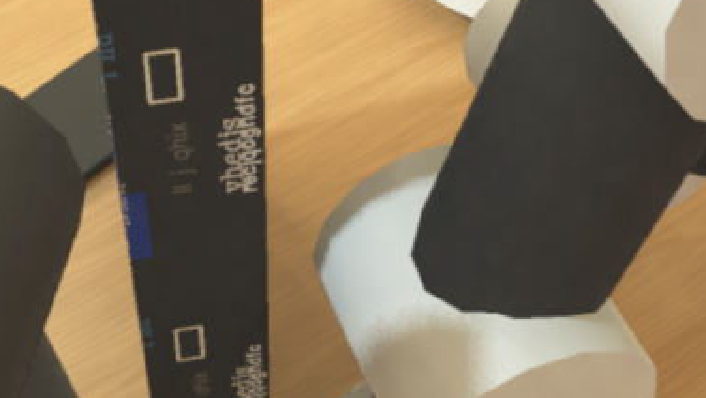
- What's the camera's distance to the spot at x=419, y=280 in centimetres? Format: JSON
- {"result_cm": 44}
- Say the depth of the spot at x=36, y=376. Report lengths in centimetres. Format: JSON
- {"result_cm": 32}
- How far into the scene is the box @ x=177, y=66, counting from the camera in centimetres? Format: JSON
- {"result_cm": 39}
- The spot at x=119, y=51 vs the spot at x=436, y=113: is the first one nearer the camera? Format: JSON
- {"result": true}
